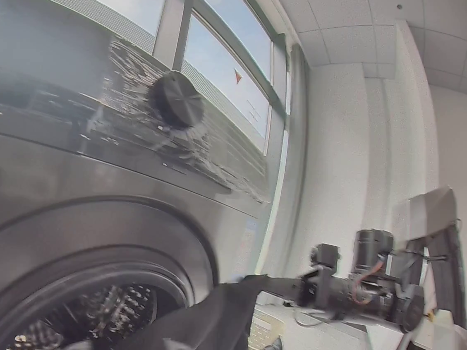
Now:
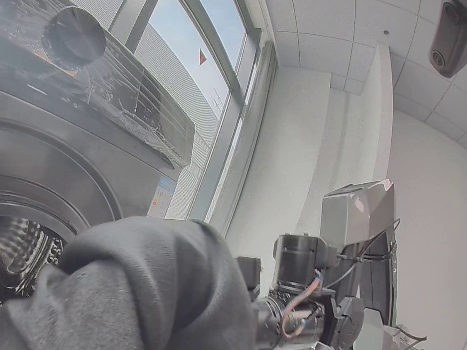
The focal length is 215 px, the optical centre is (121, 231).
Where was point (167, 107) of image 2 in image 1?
[247, 150]
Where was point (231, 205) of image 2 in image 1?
[290, 221]
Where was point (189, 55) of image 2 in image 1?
[225, 78]
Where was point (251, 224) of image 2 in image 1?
[313, 237]
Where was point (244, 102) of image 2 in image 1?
[286, 113]
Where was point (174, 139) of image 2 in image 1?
[256, 180]
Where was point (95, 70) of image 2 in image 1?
[195, 132]
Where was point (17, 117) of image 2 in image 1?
[134, 191]
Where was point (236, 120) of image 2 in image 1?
[282, 133]
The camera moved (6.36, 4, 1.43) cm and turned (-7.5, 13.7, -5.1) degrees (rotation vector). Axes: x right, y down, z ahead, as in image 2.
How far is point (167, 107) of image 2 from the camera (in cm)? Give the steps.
Match in image 1: (247, 150)
Lens distortion: too large to triangulate
Depth by eye ≈ 30.0 cm
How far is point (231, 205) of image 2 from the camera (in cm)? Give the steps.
Match in image 1: (290, 221)
Lens distortion: too large to triangulate
Depth by eye ≈ 212.3 cm
